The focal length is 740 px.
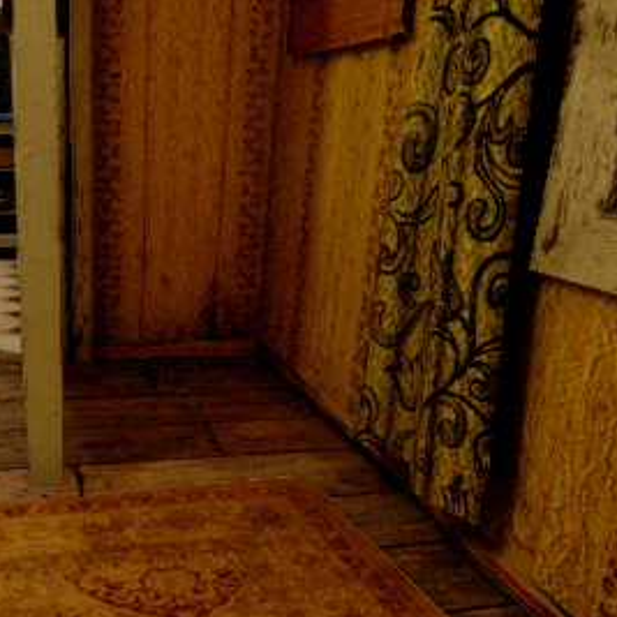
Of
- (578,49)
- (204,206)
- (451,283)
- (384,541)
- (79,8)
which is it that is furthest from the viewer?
(204,206)

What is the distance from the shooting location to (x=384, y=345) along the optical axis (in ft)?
5.30

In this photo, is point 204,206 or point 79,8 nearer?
point 79,8

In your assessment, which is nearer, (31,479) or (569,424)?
(569,424)

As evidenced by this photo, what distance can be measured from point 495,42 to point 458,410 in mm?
616

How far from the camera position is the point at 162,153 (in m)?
2.52

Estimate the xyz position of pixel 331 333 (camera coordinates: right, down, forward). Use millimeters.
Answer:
(57, 87, 2175)

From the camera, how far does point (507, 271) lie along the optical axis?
1.31m

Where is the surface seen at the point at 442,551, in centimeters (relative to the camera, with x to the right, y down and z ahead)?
(27, 51, 152)

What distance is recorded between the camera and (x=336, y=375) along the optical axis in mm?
2141

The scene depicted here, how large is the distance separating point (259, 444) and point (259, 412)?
25 cm

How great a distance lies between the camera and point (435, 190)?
149 cm

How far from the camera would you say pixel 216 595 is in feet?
4.10

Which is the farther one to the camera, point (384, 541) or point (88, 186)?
point (88, 186)

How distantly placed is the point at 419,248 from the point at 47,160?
0.75 meters

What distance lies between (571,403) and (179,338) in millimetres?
1688

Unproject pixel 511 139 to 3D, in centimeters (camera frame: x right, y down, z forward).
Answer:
(32, -26, 129)

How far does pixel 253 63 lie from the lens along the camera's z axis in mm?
2575

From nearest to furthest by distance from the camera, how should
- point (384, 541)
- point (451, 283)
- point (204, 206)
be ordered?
point (451, 283) → point (384, 541) → point (204, 206)

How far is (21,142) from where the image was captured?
1.39m

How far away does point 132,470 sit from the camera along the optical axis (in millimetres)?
1737

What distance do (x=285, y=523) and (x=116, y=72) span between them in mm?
1592

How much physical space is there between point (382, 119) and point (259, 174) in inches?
32.7
